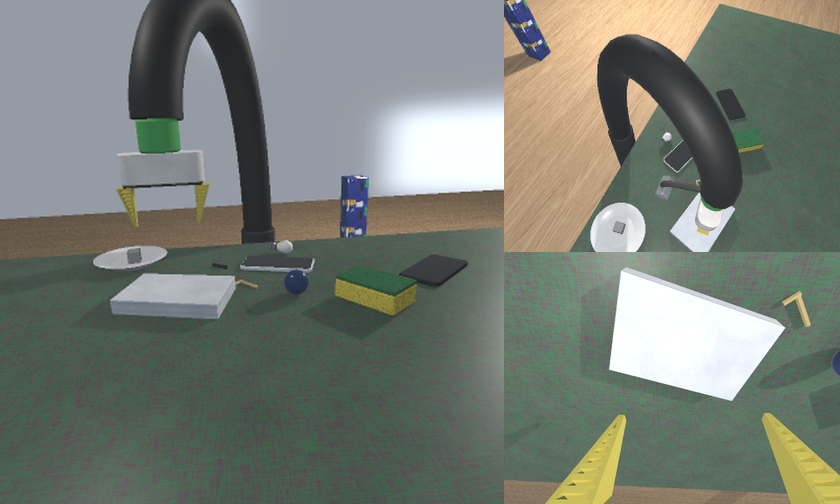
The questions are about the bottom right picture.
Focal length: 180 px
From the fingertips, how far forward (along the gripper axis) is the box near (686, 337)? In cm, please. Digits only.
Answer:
11
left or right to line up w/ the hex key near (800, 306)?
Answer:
right
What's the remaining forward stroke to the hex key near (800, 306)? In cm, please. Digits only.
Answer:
12
